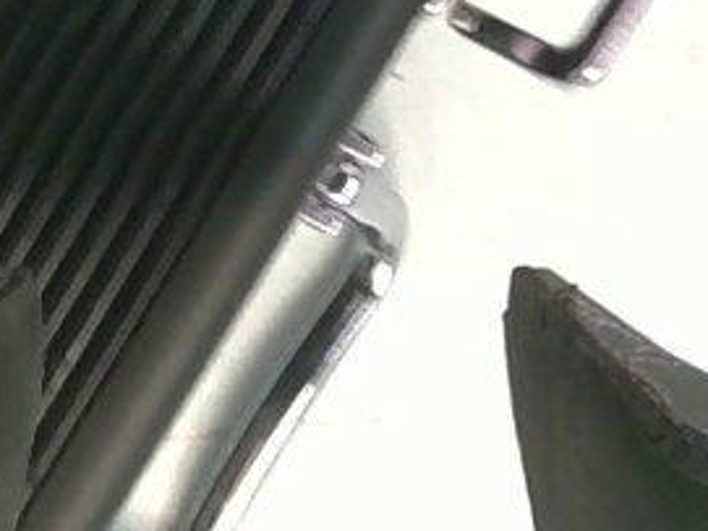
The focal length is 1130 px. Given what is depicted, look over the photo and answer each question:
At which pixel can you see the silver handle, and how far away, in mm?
(267, 417), 245 mm

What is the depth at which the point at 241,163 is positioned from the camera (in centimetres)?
17.3

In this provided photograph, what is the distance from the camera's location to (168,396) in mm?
182

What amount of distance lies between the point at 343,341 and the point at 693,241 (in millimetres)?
84

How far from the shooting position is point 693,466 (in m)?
0.09

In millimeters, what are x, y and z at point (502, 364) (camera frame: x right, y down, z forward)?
(33, 22, 259)

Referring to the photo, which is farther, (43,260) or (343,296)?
(343,296)

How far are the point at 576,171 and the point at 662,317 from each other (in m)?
0.04

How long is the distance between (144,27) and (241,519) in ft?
0.41

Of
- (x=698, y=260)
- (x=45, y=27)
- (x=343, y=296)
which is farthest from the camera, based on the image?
(x=698, y=260)

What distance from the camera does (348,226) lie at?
240 millimetres

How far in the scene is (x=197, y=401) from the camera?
244 mm

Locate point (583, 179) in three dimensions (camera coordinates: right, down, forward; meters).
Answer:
(0.051, -0.020, 0.253)

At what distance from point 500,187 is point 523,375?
0.378 ft

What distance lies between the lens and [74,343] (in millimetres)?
174

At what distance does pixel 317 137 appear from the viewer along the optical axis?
6.92 inches

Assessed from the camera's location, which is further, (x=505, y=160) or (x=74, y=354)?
(x=505, y=160)

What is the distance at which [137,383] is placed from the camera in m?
0.18
